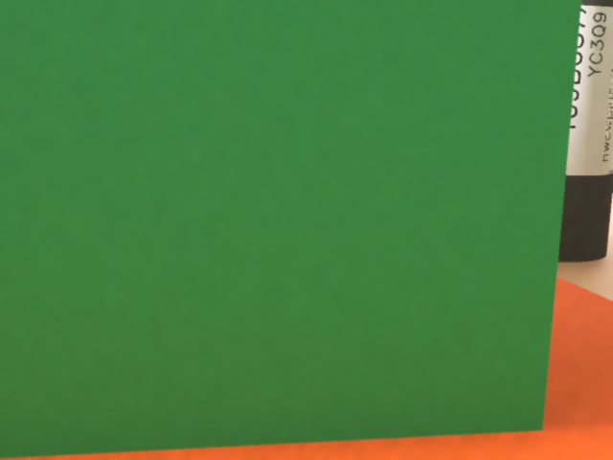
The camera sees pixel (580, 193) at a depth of 0.521 m.
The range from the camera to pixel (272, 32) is 0.265 m.
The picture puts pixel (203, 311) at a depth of 0.273 m.
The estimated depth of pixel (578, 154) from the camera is 0.517 m.
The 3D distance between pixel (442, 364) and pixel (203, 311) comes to 0.064 m.
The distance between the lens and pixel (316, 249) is 0.278 m.
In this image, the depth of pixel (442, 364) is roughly 0.292 m.
